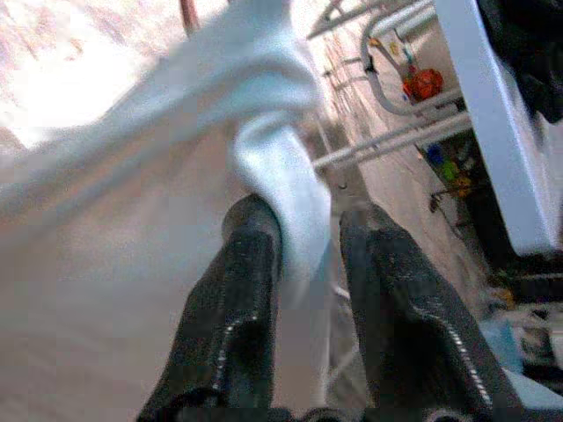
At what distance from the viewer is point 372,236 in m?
0.073

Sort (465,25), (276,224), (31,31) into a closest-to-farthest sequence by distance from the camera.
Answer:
(276,224) < (465,25) < (31,31)

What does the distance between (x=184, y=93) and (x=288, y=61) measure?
0.094 feet

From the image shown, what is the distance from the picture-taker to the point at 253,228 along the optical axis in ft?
0.249

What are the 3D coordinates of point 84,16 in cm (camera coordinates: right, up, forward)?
(-45.7, 44.2, 80.8)

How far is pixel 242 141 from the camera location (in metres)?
0.089

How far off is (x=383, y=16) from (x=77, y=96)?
73.8cm

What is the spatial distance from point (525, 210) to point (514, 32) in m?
0.204

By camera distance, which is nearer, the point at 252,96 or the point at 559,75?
the point at 252,96

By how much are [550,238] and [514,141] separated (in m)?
0.120

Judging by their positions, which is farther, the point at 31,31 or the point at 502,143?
the point at 31,31

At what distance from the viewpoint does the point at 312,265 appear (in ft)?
0.303

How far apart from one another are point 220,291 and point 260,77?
0.177ft

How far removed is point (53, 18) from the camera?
2.493 feet

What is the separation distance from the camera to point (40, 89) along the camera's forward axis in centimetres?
71.0

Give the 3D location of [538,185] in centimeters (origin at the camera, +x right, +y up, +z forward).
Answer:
(30.9, 2.8, 42.5)

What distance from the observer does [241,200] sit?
0.089m

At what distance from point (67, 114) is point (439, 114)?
0.848 metres

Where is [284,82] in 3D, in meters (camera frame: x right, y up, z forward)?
(0.001, 0.032, 0.089)

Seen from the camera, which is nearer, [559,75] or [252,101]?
[252,101]

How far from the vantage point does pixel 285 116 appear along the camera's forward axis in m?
0.092

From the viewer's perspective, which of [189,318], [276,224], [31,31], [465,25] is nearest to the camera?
[189,318]

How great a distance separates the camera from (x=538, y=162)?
0.455 m
